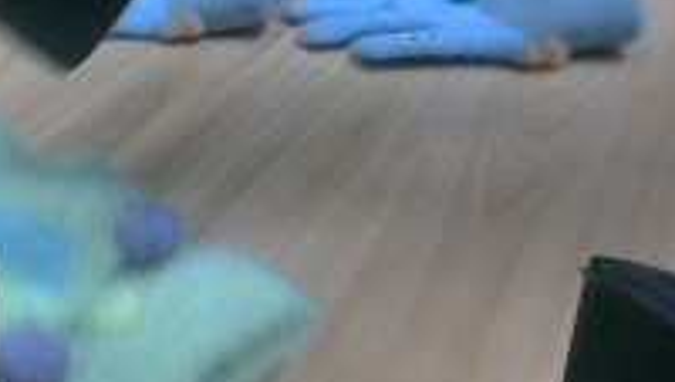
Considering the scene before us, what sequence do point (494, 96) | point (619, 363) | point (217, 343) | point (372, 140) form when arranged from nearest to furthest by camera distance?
point (619, 363)
point (217, 343)
point (372, 140)
point (494, 96)

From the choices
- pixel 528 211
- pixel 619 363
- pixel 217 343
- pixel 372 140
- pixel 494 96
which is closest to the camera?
pixel 619 363

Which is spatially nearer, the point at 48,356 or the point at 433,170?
the point at 48,356

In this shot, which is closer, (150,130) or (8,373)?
(8,373)

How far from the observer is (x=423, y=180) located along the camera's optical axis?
0.244 metres

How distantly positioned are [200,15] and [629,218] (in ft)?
0.601

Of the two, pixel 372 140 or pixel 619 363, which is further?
pixel 372 140

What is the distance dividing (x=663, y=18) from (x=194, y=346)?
0.888 ft

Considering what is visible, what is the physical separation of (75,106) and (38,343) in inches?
6.09

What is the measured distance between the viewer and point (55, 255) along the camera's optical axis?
0.497 feet

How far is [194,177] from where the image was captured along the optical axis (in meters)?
0.240

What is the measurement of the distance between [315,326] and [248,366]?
0.034 meters

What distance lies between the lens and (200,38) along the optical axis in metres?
0.319

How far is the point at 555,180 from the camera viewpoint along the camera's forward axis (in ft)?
0.809

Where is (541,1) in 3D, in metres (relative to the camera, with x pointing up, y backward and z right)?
(0.074, -0.318, 0.078)

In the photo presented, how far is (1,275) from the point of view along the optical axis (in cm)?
14.4

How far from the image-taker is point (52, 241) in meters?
0.153

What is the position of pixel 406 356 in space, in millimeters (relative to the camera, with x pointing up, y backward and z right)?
(-41, -185, 17)

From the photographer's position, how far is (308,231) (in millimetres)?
221

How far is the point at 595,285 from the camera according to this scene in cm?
9.8

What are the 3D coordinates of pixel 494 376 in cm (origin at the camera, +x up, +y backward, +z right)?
(-4.5, -18.2, 3.7)

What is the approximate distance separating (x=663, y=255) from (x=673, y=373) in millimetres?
145

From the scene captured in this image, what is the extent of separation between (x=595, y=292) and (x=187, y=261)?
96 millimetres
